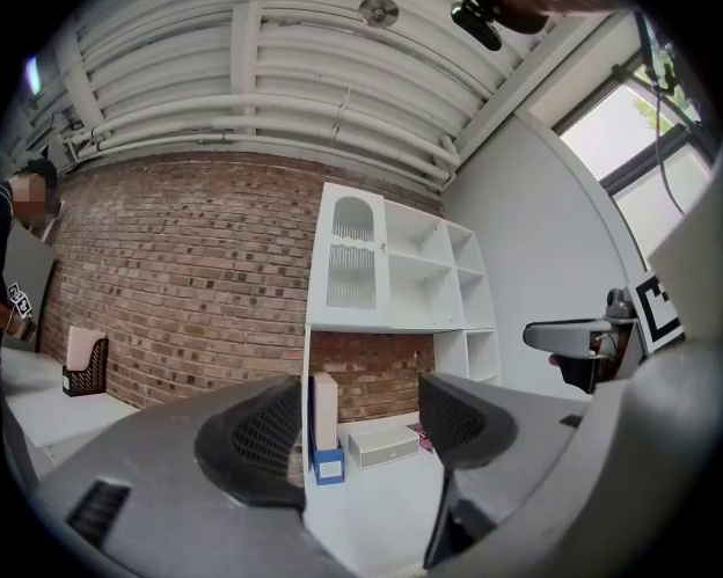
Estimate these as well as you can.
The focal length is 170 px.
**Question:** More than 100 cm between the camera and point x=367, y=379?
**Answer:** No.

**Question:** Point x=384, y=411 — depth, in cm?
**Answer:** 82.4 cm.

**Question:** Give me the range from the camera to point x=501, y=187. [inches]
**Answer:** 39.0 in.

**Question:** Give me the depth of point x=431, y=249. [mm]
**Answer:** 1034 mm.

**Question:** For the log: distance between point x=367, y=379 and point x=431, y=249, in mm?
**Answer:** 842 mm.

